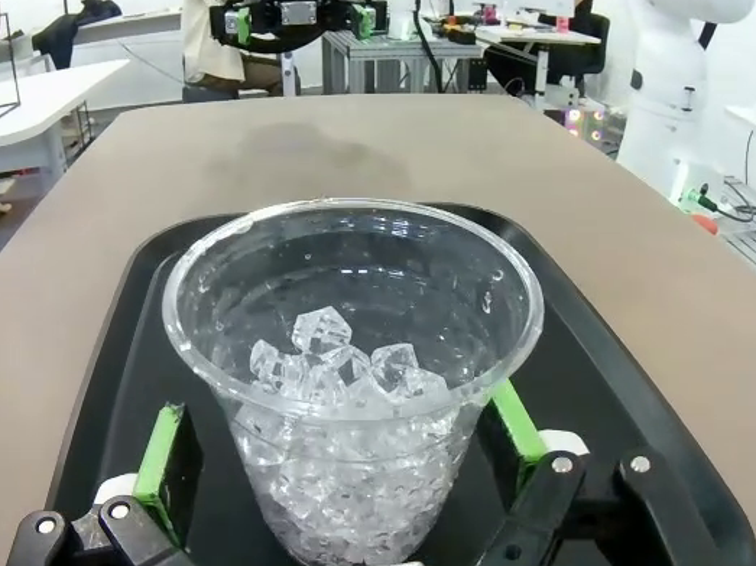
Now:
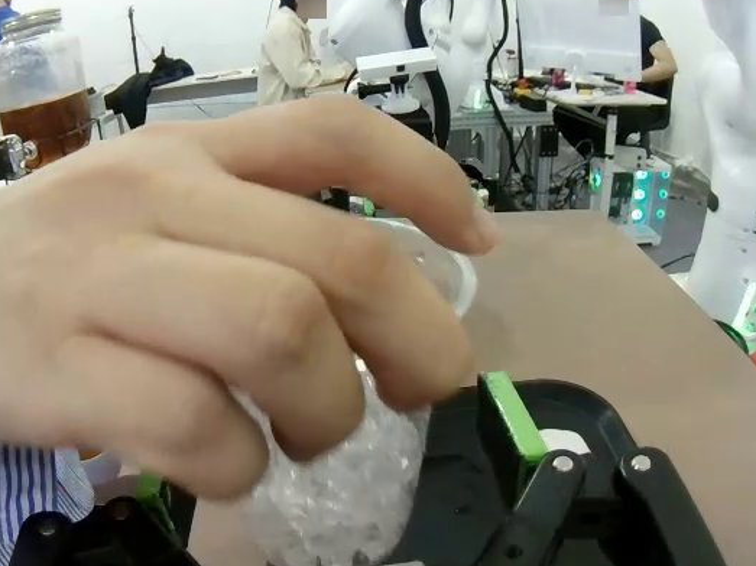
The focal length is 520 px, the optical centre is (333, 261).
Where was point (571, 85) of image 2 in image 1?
[502, 22]
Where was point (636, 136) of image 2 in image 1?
[570, 80]
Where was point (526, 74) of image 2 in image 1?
[457, 13]
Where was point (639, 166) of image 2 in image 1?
[571, 104]
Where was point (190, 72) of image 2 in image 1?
[117, 13]
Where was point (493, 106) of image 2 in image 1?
[421, 37]
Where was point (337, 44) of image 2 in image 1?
out of view
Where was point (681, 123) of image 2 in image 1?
[617, 74]
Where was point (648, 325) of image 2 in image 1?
[566, 174]
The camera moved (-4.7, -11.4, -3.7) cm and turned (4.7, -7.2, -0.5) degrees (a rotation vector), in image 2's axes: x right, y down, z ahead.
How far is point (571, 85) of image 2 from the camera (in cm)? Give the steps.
Same point in image 1: (502, 22)
Lens distortion: too large to triangulate
Estimated depth ≈ 224.6 cm
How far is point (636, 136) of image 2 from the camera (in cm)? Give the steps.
Same point in image 1: (570, 80)
Lens distortion: too large to triangulate
Estimated depth ≈ 290.5 cm
